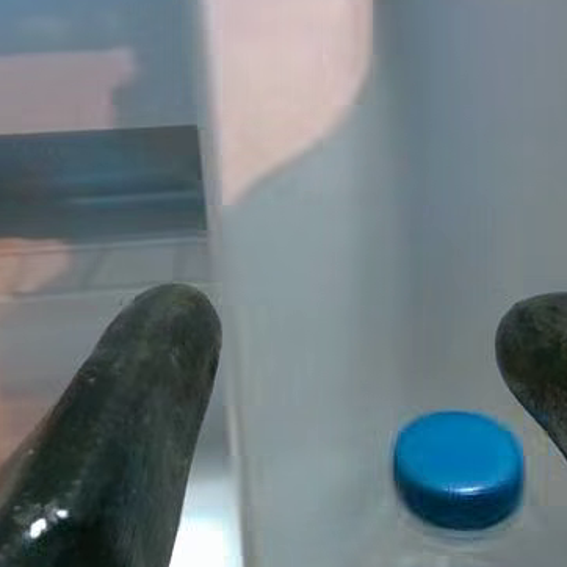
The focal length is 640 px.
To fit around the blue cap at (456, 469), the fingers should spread 2.6 centimeters.
